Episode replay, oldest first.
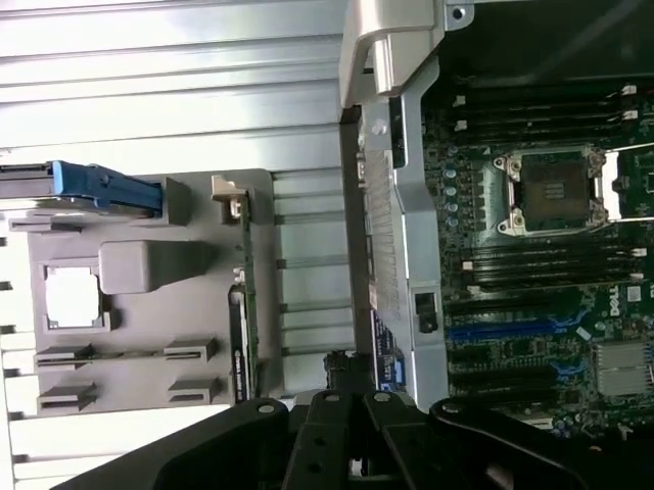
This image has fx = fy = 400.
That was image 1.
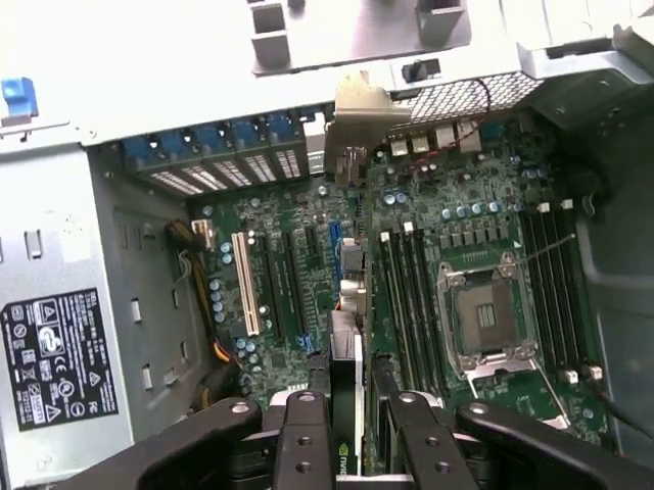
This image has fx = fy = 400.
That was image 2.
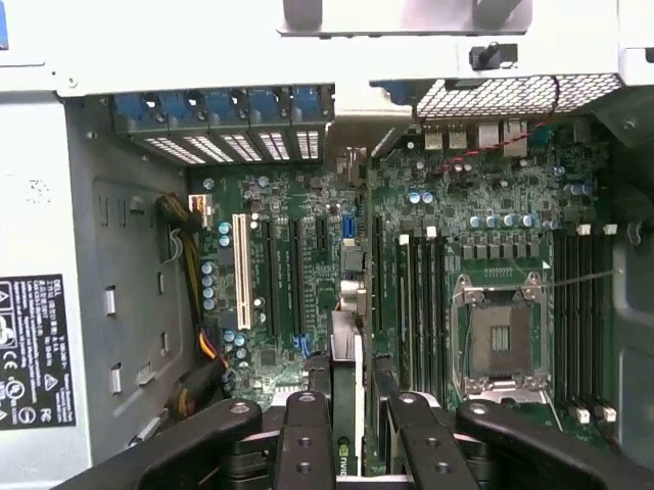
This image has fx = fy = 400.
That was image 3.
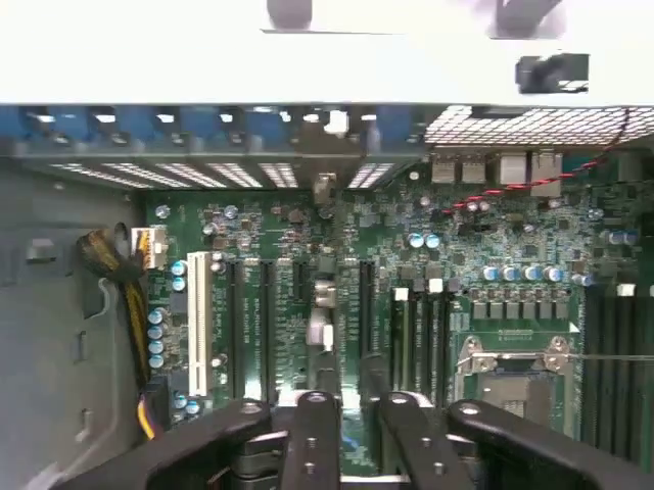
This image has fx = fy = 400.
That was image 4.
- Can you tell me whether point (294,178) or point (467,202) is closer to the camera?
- Point (294,178)
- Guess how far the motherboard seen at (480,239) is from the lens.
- 0.25 m
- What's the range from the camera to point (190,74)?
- 0.10 m
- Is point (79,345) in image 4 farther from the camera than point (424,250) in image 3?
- No
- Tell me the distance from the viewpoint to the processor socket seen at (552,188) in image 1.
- 0.35 m
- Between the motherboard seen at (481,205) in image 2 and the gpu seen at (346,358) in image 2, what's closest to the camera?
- The gpu
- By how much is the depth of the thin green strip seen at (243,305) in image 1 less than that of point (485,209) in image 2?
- 0.07 m
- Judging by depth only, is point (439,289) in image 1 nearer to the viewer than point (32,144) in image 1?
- Yes
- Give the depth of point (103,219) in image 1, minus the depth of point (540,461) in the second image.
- 0.24 m
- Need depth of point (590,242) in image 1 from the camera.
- 0.35 m
